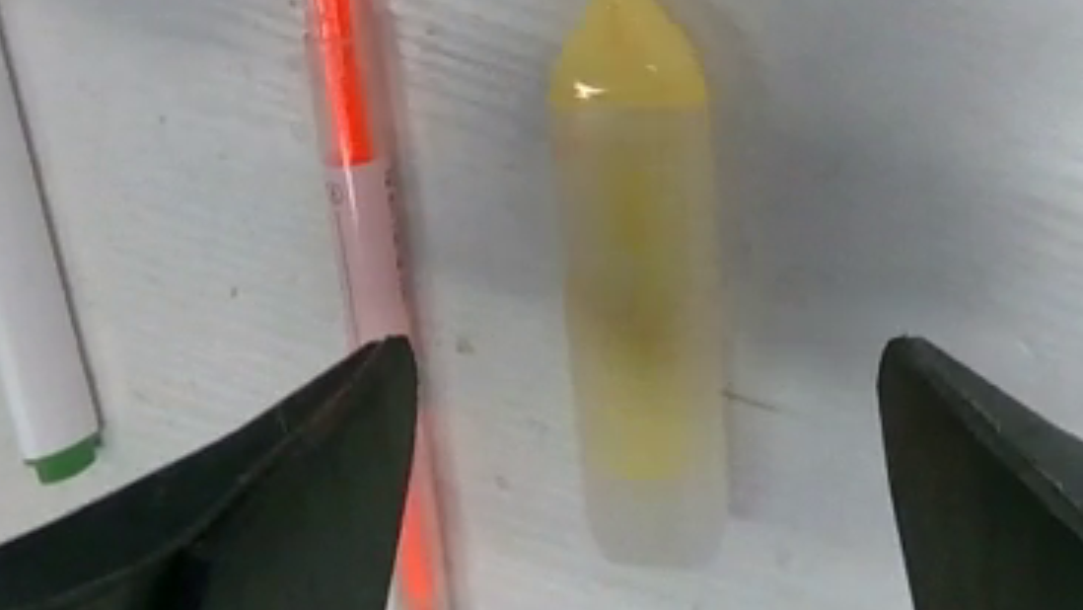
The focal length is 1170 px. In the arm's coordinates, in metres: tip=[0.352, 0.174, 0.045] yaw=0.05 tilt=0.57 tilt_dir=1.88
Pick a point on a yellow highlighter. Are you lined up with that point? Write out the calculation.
Yellow highlighter: pixel (628, 105)
Where the gripper would land: (672, 241)
Gap right in the picture ≈ -0.006 m
Gap up in the picture ≈ 0.020 m
Picture right, in the arm's axes = (cos(yaw), sin(yaw)) = (cos(0.05), sin(0.05)) = (0.999, 0.050)
Picture up, in the arm's axes = (-sin(yaw), cos(yaw)) = (-0.050, 0.999)
Move = gap right × picture right + gap up × picture up = -0.006 × (0.999, 0.050) + 0.020 × (-0.050, 0.999) = (-0.007, 0.020) m
Target = tip + move = (0.352, 0.174) + (-0.007, 0.020) = (0.345, 0.194) m
Distance to move = √((-0.007)² + 0.020²) = 0.021 m
Lined up (within 0.02 m)? 0.021 ≥ 0.02, so no
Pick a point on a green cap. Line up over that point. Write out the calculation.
Green cap: pixel (78, 457)
Where the gripper would land: (672, 241)
Gap right in the picture ≈ -0.107 m
Gap up in the picture ≈ -0.051 m
Picture right, in the arm's axes = (cos(yaw), sin(yaw)) = (cos(0.05), sin(0.05)) = (0.999, 0.050)
Picture up, in the arm's axes = (-sin(yaw), cos(yaw)) = (-0.050, 0.999)
Move = gap right × picture right + gap up × picture up = -0.107 × (0.999, 0.050) + (-0.051) × (-0.050, 0.999) = (-0.104, -0.056) m
Target = tip + move = (0.352, 0.174) + (-0.104, -0.056) = (0.248, 0.118) m
Distance to move = √((-0.104)² + (-0.056)²) = 0.118 m
Lined up before moving (within 0.02 m)? 0.118 ≥ 0.02, so no
